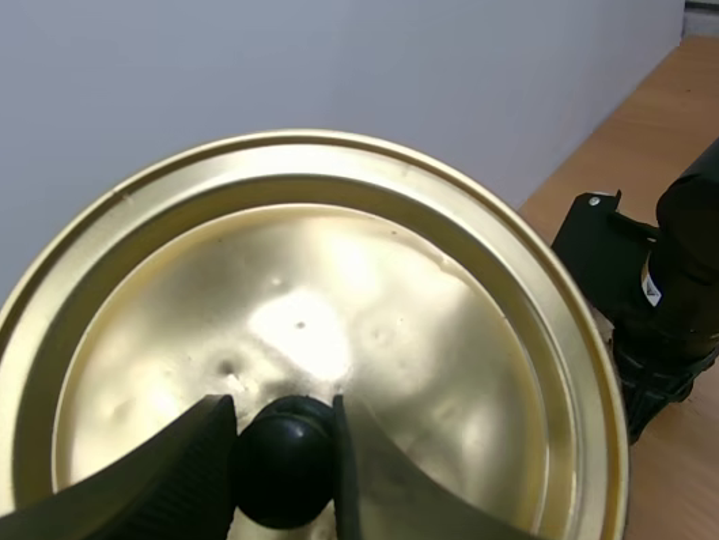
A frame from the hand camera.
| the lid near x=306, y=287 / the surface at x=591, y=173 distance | 55.4 centimeters |
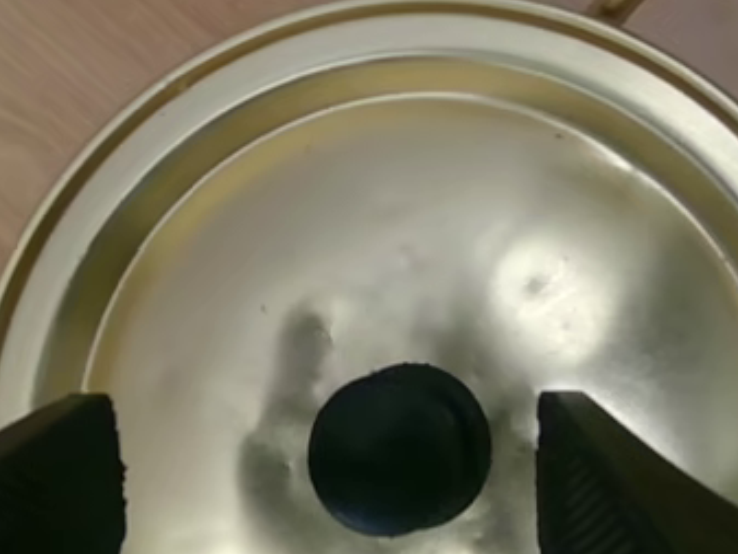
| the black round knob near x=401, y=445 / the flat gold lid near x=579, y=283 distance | 4.6 centimeters |
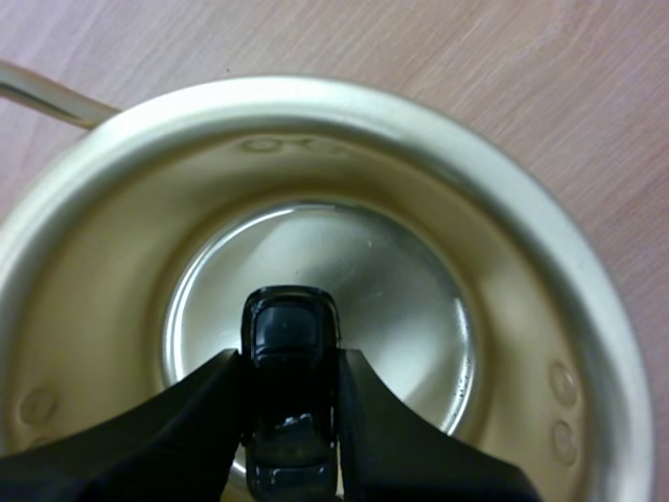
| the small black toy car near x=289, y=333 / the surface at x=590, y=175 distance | 11.6 centimeters |
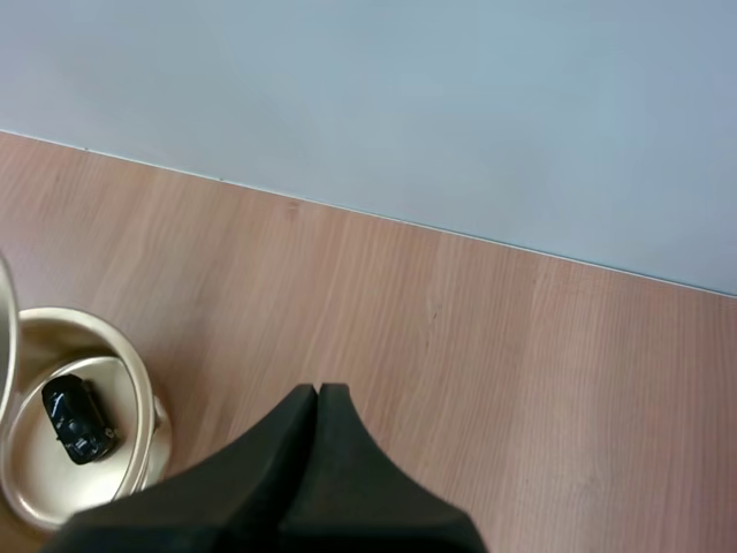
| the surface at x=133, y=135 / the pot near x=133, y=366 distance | 20.5 centimeters |
